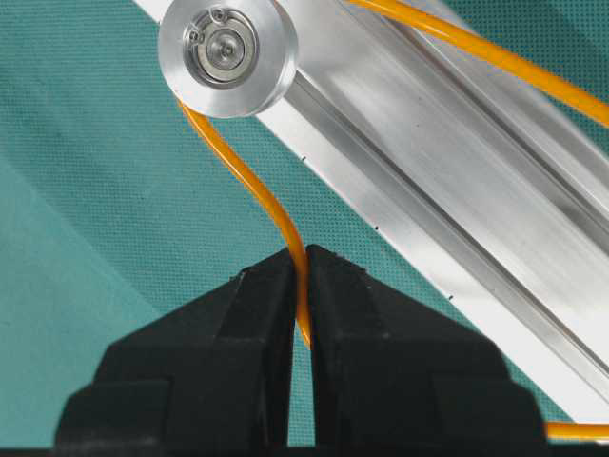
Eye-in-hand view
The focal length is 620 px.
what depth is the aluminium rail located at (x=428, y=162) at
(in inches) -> around 7.1 inches
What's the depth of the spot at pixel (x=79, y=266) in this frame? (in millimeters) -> around 246 millimeters
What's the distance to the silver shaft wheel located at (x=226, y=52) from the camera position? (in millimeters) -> around 145 millimeters
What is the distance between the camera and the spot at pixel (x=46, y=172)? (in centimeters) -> around 23.5 centimeters
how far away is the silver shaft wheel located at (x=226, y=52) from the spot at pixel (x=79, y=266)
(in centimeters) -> around 13.5 centimeters
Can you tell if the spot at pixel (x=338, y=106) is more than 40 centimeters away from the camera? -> nope
